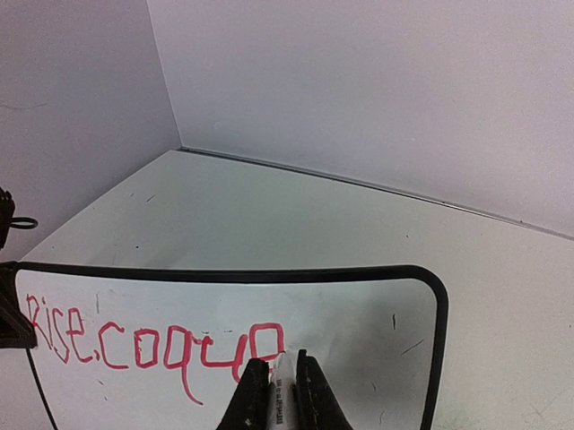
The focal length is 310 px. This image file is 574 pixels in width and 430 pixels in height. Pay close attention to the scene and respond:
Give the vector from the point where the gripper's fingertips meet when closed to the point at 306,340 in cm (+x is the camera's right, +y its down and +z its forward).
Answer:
(1.0, 0.8, 4.4)

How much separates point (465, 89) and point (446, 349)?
1.192 ft

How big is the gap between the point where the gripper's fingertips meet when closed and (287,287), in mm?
49

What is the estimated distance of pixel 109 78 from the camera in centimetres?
58.7

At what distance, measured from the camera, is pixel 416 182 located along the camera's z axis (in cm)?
51.9

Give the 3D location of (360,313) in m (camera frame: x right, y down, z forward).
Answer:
(0.037, 0.045, 0.134)

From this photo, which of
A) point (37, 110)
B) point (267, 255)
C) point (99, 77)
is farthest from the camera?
point (99, 77)

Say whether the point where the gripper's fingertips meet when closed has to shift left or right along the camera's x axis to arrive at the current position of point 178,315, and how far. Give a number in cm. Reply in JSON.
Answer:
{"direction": "left", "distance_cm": 5.5}

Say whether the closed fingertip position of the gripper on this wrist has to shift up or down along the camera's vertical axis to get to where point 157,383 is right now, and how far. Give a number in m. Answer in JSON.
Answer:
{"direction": "down", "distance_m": 0.048}

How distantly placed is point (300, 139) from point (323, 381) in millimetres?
565

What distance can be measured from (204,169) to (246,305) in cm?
56.0

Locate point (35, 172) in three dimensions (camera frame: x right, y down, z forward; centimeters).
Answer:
(-50.7, -8.9, 49.9)

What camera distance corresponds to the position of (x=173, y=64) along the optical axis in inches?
26.25

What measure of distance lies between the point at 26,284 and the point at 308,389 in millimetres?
223

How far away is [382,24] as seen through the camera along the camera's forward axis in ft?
1.291

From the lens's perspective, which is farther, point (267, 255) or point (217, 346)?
point (267, 255)

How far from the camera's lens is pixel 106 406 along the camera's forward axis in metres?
0.165

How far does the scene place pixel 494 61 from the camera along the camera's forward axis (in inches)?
13.03

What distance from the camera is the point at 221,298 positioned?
145 mm

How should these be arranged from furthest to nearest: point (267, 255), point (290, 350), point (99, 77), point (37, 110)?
point (99, 77), point (37, 110), point (267, 255), point (290, 350)

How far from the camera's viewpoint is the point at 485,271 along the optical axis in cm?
34.5

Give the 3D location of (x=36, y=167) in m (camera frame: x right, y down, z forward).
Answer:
(-0.505, -0.100, 0.499)

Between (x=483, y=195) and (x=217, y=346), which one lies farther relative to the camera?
(x=483, y=195)

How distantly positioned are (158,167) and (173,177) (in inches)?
3.29

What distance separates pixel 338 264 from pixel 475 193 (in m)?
0.287

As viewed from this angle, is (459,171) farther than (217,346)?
Yes

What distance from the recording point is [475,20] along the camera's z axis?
313mm
